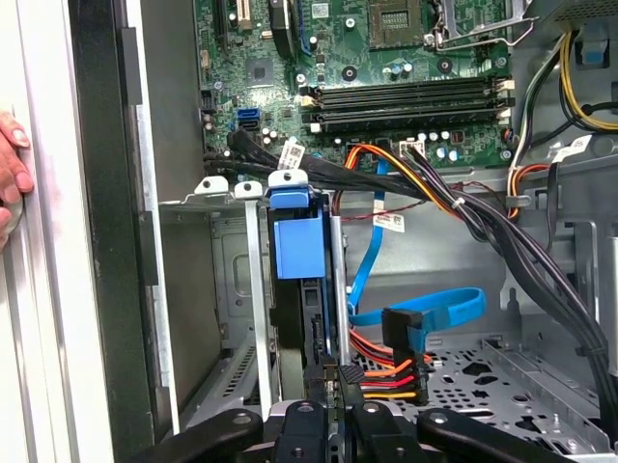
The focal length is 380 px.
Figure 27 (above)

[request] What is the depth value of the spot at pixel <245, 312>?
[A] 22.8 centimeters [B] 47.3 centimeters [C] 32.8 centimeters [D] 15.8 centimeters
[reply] [C]
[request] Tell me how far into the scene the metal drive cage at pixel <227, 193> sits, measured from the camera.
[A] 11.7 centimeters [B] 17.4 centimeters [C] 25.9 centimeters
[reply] [B]
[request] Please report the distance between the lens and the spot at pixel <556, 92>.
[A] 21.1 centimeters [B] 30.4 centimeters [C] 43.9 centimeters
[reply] [B]
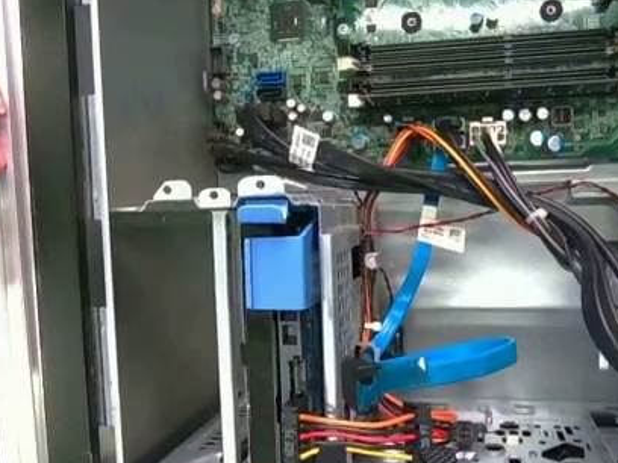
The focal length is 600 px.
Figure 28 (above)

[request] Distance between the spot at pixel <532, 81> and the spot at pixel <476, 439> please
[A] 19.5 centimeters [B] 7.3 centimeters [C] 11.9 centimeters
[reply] [A]
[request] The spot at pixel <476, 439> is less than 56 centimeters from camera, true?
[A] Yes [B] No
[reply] [A]
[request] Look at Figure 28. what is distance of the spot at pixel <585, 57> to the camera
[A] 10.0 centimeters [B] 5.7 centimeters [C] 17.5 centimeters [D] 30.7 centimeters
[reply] [D]
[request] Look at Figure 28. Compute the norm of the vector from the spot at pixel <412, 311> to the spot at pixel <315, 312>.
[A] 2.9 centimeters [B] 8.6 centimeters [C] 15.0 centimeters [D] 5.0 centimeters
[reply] [C]
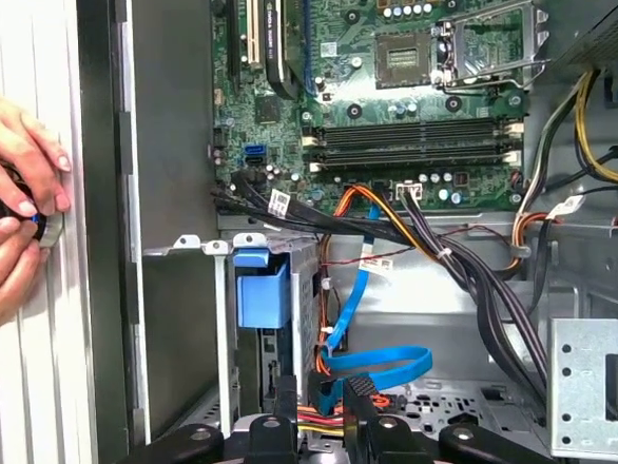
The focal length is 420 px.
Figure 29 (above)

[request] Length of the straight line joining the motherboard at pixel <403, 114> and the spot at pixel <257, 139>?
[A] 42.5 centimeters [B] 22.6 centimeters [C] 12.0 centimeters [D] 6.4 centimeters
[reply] [C]
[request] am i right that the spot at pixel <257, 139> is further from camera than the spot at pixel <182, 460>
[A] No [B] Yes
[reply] [B]
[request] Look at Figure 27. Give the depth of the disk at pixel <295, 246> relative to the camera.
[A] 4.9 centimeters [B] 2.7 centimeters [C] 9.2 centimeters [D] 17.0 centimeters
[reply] [D]
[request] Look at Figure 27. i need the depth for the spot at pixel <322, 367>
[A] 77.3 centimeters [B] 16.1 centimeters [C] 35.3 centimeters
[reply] [B]
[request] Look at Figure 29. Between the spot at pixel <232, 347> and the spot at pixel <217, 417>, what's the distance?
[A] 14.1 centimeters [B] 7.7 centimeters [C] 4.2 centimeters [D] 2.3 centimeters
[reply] [B]
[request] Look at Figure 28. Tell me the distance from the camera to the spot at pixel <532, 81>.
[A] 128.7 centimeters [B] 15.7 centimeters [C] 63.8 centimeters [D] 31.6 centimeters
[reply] [D]
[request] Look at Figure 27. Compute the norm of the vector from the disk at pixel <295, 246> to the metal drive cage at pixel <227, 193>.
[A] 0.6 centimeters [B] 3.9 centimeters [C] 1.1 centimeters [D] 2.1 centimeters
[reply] [B]
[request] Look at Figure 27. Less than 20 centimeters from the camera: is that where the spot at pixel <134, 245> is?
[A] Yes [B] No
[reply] [A]
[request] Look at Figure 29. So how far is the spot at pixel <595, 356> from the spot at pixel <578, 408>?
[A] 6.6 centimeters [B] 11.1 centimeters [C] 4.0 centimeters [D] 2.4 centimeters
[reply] [D]
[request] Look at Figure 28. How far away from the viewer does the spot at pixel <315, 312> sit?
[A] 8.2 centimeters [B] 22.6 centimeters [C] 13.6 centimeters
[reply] [B]
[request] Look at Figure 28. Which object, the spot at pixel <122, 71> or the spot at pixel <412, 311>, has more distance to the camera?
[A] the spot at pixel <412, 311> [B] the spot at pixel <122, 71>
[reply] [A]
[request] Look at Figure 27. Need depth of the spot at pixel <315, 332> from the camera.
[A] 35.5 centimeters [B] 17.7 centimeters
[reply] [B]
